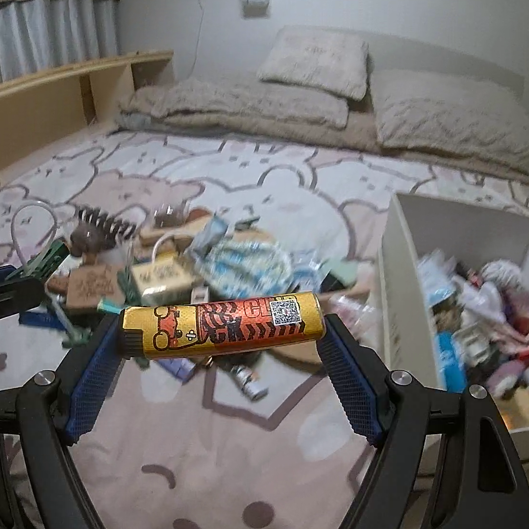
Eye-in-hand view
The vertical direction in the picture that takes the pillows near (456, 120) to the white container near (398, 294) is down.
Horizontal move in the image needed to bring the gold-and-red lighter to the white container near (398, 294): right.
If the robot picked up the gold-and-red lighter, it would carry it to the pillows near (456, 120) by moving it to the right in the frame.
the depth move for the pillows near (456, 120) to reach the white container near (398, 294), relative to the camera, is closer
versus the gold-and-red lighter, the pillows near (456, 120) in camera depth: farther
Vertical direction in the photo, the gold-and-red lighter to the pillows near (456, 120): up.
